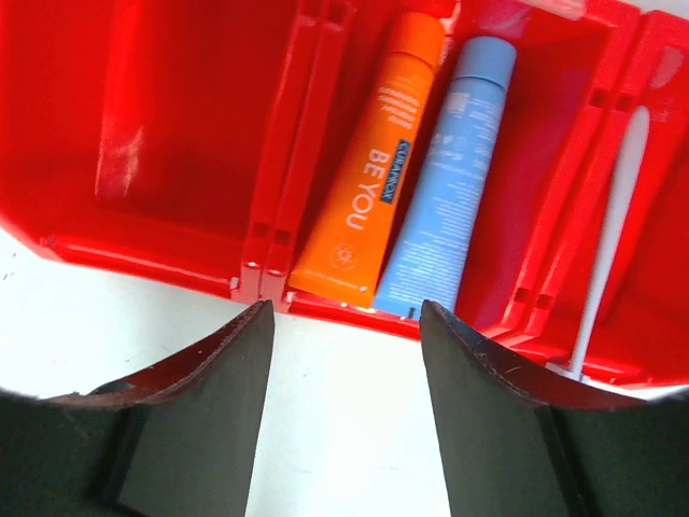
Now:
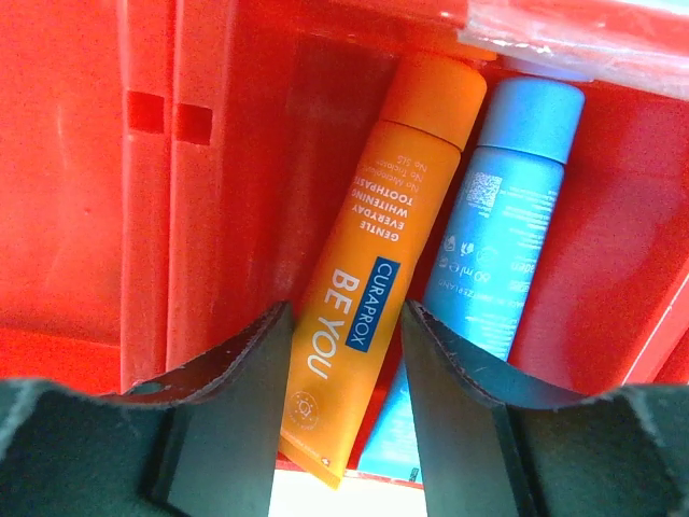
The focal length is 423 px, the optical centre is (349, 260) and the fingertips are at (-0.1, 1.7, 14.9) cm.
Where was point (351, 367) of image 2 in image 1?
[383, 216]
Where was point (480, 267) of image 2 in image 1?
[456, 150]
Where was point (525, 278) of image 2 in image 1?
[484, 159]
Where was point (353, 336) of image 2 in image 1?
[384, 193]
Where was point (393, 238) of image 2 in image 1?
[408, 127]
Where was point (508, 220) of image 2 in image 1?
[473, 120]
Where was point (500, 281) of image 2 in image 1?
[468, 160]
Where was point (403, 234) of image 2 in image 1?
[413, 124]
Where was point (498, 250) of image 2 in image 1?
[467, 139]
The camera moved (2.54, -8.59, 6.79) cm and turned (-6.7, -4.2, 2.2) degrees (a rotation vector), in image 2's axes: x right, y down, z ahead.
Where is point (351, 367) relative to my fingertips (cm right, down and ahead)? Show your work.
Same point in image 1: (383, 216)
Lens distortion: small
Corrected for the turn = (383, 216) rotated by (6.7, 4.2, -2.2) degrees = (413, 163)
Shift in y = 163 − 367 = -204 px
Pixels from centre = 163 − 260 = -97 px
Depth = (focal length × move down − pixels from centre × move ahead) ÷ shift = (423 × (-8.59) − (-97) × 6.79) ÷ (-204) = (-3633.57 − (-658.63)) ÷ (-204) = -2974.94 ÷ (-204) = 14.6 cm
Right of the camera = (x − centre x) × depth ÷ focal length = (351 − 349) × 14.6 ÷ 423 = 0.1 cm
Down from the camera = (y − centre y) × depth ÷ focal length = (367 − 260) × 14.6 ÷ 423 = 3.7 cm
Offset = (right, down, depth) − fingertips = (0.1, 3.7, 14.6) − (-0.1, 1.7, 14.9) = (0.2, 2.0, -0.3) cm
Between the fingers? yes
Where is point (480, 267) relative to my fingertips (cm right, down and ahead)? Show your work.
Same point in image 1: (456, 150)
Lens distortion: small
Corrected for the turn = (456, 150) rotated by (6.7, 4.2, -2.2) degrees = (489, 87)
Shift in y = 87 − 267 = -180 px
Pixels from centre = 87 − 260 = -173 px
Depth = (focal length × move down − pixels from centre × move ahead) ÷ shift = (423 × (-8.59) − (-173) × 6.79) ÷ (-180) = (-3633.57 − (-1174.67)) ÷ (-180) = -2458.9 ÷ (-180) = 13.7 cm
Right of the camera = (x − centre x) × depth ÷ focal length = (480 − 349) × 13.7 ÷ 423 = 4.2 cm
Down from the camera = (y − centre y) × depth ÷ focal length = (267 − 260) × 13.7 ÷ 423 = 0.2 cm
Offset = (right, down, depth) − fingertips = (4.2, 0.2, 13.7) − (-0.1, 1.7, 14.9) = (4.3, -1.5, -1.2) cm
Between the fingers? no
